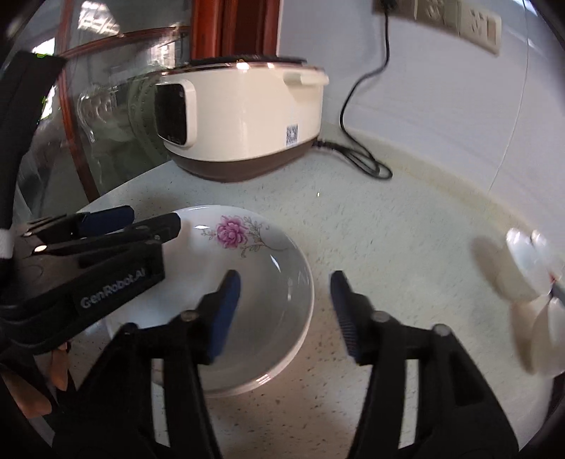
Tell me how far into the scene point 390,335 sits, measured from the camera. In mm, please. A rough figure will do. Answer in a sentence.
I'd estimate 64 millimeters.

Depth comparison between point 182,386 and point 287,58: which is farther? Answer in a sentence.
Point 287,58, it's more distant.

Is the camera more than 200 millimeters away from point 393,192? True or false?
true

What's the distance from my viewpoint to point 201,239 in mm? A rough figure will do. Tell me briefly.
Depth: 187 millimeters.

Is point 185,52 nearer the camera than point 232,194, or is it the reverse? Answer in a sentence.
It looks like point 232,194 is nearer.

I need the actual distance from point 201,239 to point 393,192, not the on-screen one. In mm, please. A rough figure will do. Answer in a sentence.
That's roughly 283 millimeters.

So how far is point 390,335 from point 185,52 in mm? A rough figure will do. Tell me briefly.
Just about 567 millimeters.

